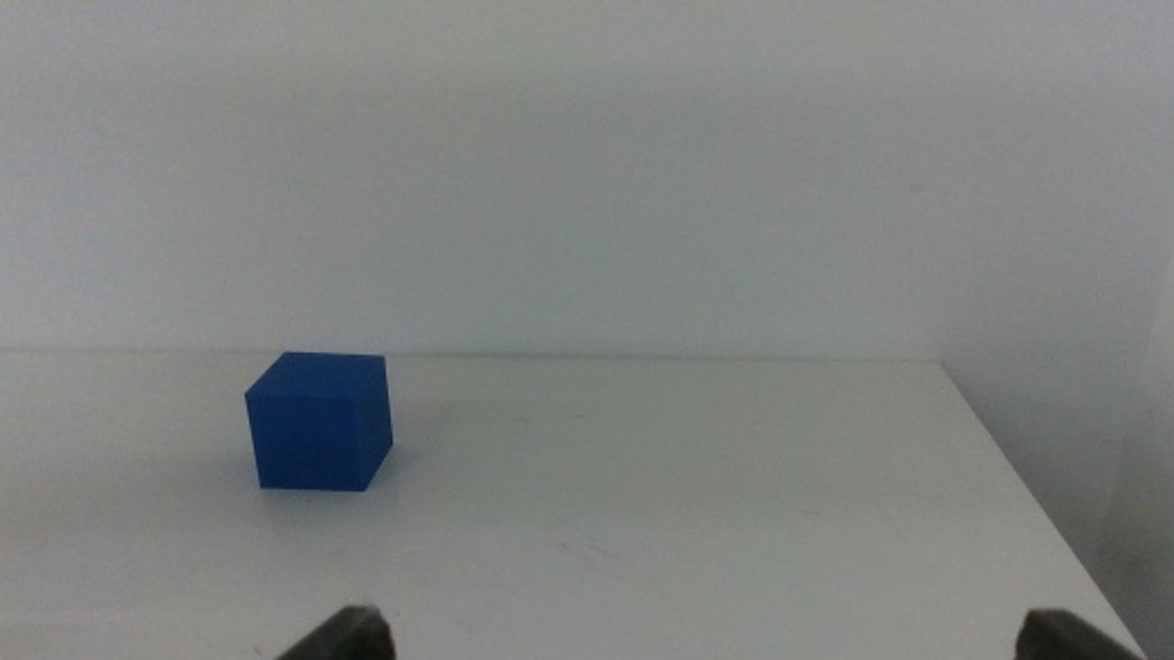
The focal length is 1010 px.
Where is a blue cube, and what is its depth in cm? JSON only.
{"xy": [319, 400], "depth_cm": 47.4}
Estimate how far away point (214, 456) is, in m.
0.527
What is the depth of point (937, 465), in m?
0.536
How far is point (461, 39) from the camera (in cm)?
57.9
